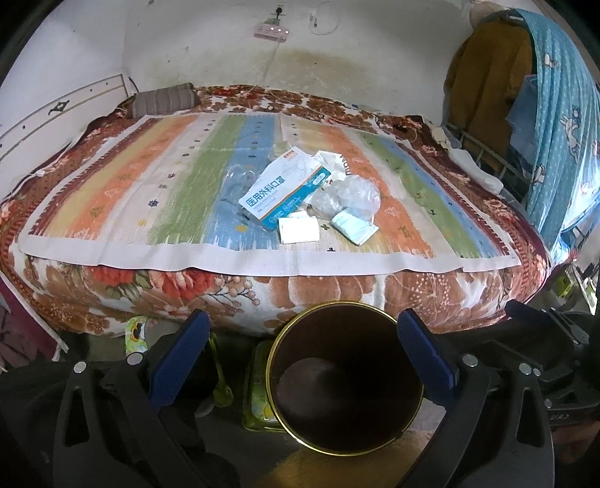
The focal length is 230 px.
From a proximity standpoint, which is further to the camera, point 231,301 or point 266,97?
point 266,97

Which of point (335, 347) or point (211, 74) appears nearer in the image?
point (335, 347)

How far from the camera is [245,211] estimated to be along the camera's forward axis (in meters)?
0.410

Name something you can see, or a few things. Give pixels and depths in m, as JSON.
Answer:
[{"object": "striped mat", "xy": [179, 187], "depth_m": 0.429}, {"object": "floral blanket", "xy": [308, 289], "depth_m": 0.346}]

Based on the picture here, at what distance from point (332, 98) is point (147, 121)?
1.030 metres

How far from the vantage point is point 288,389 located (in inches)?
18.31

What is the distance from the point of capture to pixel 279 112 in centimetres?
95.7

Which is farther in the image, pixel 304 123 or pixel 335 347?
pixel 304 123

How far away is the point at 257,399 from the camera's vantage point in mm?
449

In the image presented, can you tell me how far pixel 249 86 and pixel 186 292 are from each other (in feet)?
4.177

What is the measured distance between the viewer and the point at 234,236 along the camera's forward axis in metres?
0.360

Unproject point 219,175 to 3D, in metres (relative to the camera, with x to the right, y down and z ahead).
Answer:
(-0.196, -0.170, 0.490)

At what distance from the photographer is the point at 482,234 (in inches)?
20.81

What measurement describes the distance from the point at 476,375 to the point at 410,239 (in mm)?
430

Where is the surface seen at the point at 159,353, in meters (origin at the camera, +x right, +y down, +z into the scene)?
(-0.055, 0.040, 0.069)

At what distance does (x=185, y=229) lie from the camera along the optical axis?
34.6 centimetres

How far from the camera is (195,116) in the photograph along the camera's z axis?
811mm

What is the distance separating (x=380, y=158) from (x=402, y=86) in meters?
0.823
